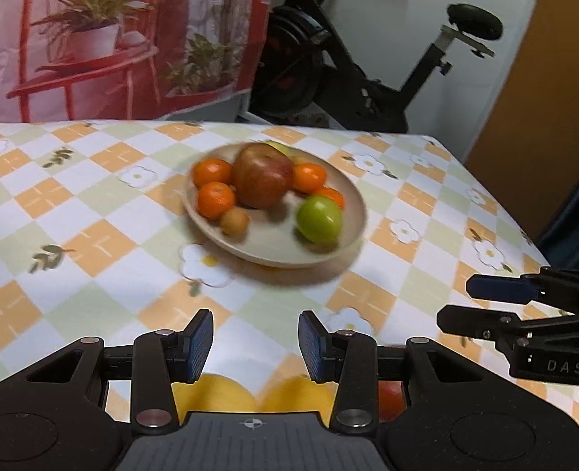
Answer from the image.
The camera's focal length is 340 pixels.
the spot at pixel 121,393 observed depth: 19.5 centimeters.
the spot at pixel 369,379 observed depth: 7.7 centimeters.
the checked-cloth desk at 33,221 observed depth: 27.4 centimeters.
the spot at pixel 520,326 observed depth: 15.2 centimeters.
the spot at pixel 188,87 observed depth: 104.3 centimeters.
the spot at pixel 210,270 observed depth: 29.3 centimeters.
